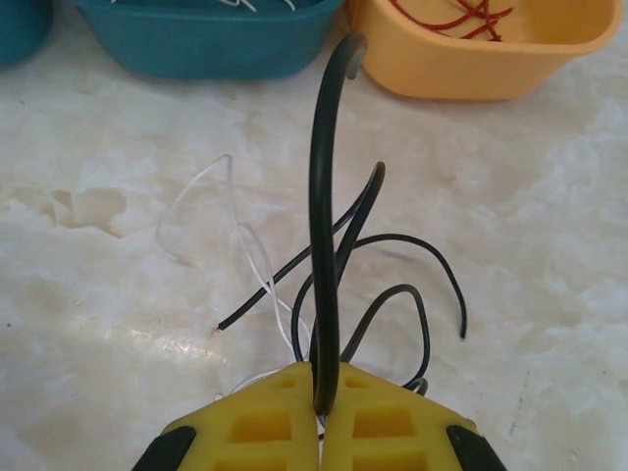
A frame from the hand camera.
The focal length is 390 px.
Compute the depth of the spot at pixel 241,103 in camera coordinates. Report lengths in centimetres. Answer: 24.8 centimetres
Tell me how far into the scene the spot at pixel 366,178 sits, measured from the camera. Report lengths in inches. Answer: 9.7 inches
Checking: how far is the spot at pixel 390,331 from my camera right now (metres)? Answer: 0.223 metres
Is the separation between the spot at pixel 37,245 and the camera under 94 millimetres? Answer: no
